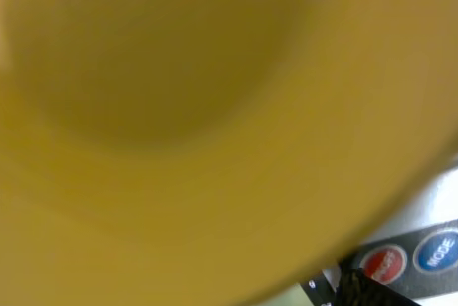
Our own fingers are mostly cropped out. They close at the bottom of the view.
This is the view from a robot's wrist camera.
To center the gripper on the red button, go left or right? right
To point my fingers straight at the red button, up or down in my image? up
